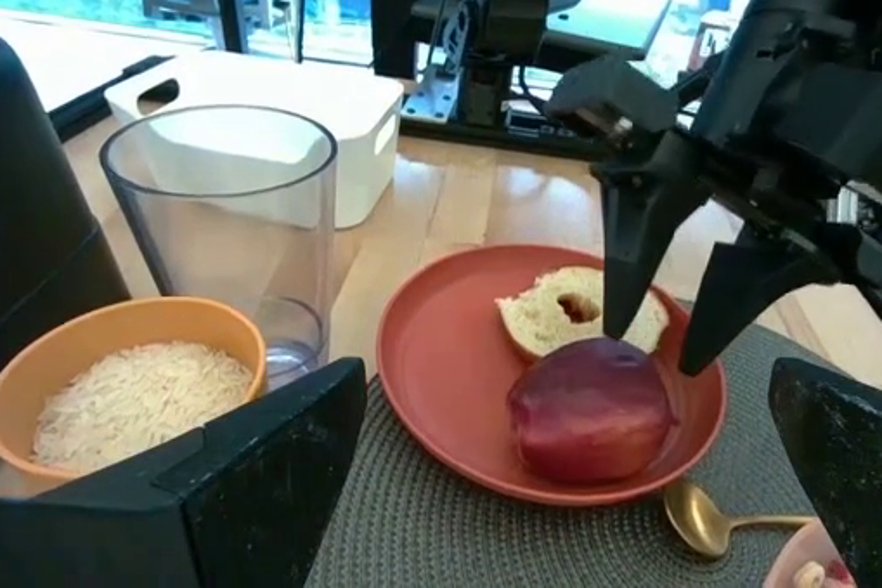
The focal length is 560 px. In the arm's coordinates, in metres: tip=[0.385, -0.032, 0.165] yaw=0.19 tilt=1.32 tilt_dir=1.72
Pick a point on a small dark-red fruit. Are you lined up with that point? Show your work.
Small dark-red fruit: at (593, 410)
Spot straight below the gripper: below the image
Offset right in the image: about 0.044 m
Offset up in the image: about 0.098 m
Image right, in the arm's axes = (cos(yaw), sin(yaw)) = (cos(0.19), sin(0.19)) = (0.982, 0.189)
Image up, in the arm's axes = (-sin(yaw), cos(yaw)) = (-0.189, 0.982)
Move = offset right * image right + offset up * image up = 0.044 * (0.982, 0.189) + 0.098 * (-0.189, 0.982) = (0.025, 0.105) m
Goal = tip + move = (0.385, -0.032) + (0.025, 0.105) = (0.410, 0.073) m
Distance to move = sqrt(0.025^2 + 0.105^2) = 0.108 m
Lined up (within 0.02 m)? 0.108 >= 0.02, so no
